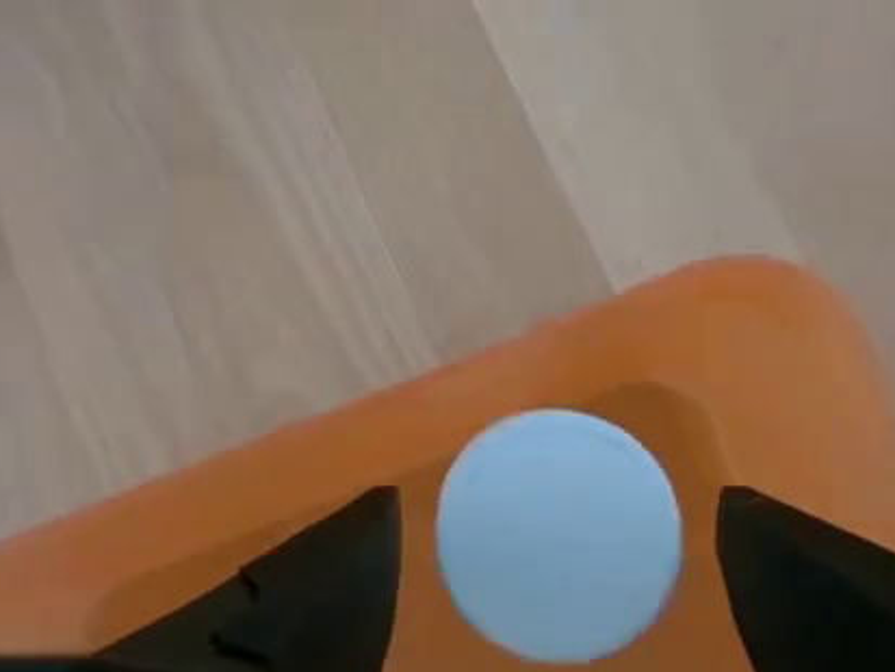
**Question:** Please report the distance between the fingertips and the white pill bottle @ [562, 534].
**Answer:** I'd put it at 0.010 m.

